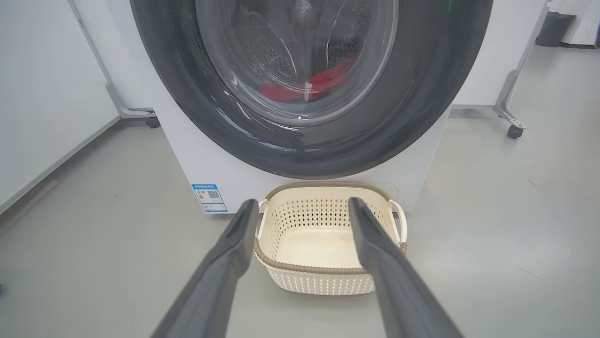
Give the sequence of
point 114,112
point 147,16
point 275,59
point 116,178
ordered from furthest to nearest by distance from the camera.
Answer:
point 114,112 → point 116,178 → point 275,59 → point 147,16

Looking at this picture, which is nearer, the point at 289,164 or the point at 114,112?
the point at 289,164

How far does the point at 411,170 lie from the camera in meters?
0.497

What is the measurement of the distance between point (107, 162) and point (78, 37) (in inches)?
17.37

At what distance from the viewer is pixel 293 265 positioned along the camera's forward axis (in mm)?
352

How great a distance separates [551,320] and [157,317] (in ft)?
2.579

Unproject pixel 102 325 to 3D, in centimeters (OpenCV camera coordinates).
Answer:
(-35.7, 26.5, 38.8)

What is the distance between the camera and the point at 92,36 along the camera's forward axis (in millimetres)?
765

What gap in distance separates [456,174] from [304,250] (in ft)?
1.932

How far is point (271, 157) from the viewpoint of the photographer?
43.1 centimetres

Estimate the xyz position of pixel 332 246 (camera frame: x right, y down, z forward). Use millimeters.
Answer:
(73, 162, 539)

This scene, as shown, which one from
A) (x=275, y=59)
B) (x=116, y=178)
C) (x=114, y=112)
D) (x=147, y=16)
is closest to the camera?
(x=147, y=16)

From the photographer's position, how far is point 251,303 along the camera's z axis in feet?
1.449

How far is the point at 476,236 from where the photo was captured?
0.580 meters

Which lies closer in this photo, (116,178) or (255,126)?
(255,126)

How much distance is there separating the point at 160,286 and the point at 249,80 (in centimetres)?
44.3

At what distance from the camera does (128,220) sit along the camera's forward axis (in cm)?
56.7

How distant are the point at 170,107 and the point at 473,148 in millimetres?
1009

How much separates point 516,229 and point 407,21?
0.634 m

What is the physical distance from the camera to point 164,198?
632mm

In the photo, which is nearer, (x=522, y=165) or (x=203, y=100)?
(x=203, y=100)

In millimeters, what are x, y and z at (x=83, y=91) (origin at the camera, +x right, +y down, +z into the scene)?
(-777, -306, 777)

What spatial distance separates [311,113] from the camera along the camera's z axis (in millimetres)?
433
